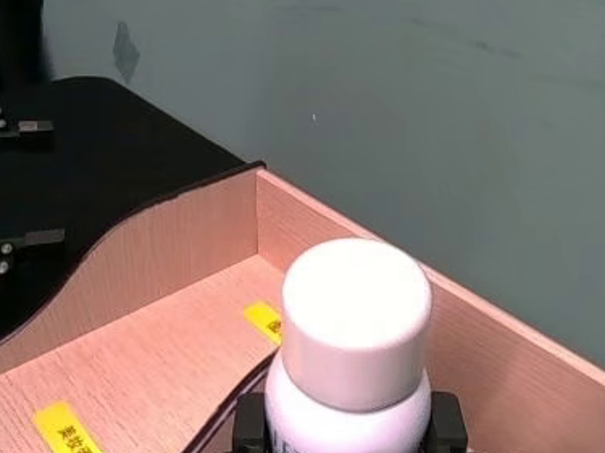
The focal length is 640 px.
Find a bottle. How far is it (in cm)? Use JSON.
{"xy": [347, 394], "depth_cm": 13.4}
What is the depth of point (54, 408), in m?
0.26
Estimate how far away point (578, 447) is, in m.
0.23
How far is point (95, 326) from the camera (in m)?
0.30
